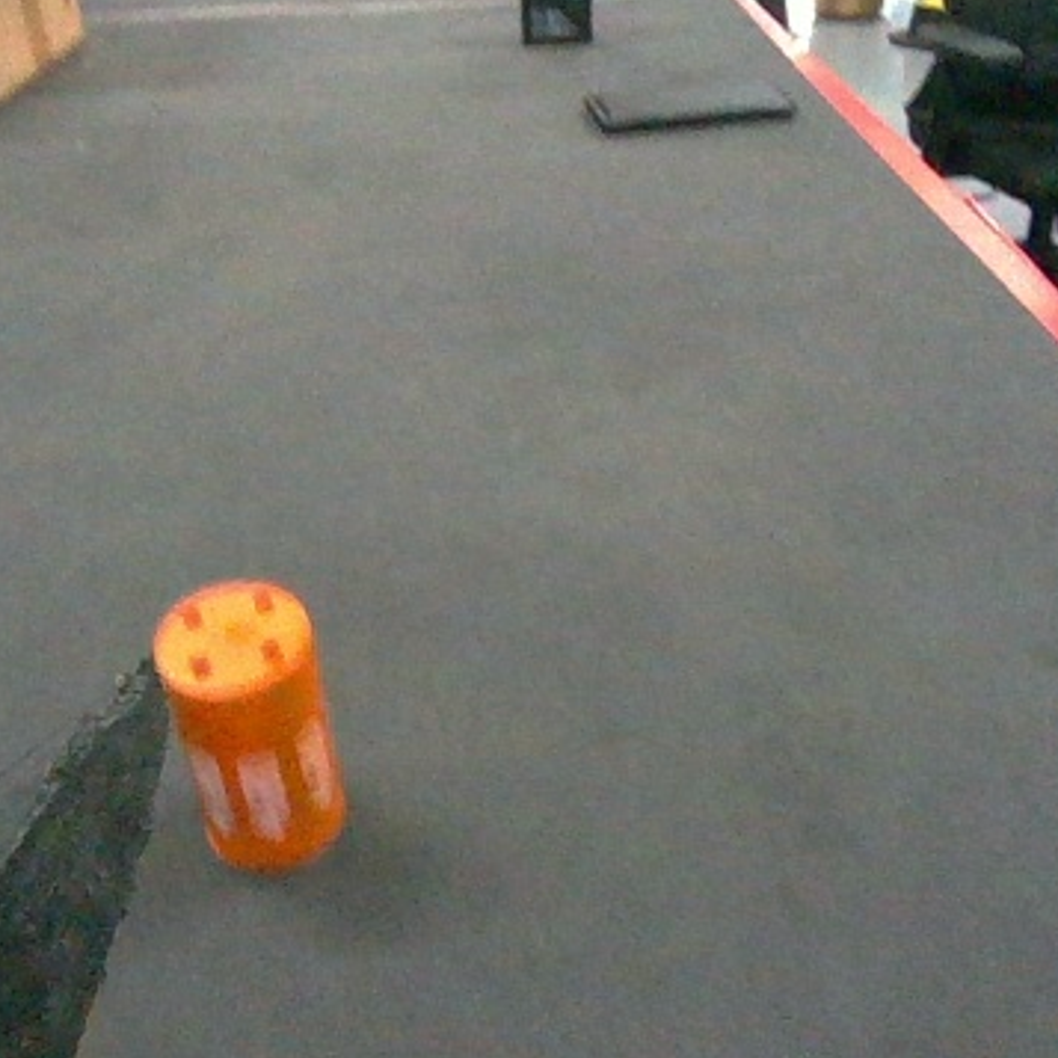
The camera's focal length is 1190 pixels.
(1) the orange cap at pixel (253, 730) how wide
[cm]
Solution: That'd be about 4.1 cm.
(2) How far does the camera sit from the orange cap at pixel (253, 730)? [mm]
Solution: It's 334 mm away.
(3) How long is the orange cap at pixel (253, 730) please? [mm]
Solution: 92 mm, roughly.
